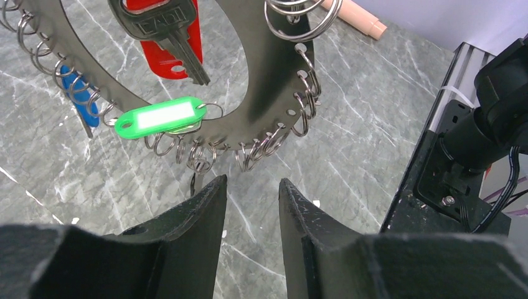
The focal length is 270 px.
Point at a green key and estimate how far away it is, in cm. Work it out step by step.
Position in the image: (171, 115)
Endpoints: (115, 130), (206, 108)
Span in the image = √((206 − 115)² + (130 − 108)²) = 94 px
Physical span ≈ 4.8 cm
Distance = focal length × physical span ÷ span in the image = 270 × 4.8 ÷ 94 = 13.8 cm
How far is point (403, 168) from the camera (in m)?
0.343
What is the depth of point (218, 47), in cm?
41.2
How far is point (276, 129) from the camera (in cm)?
13.3
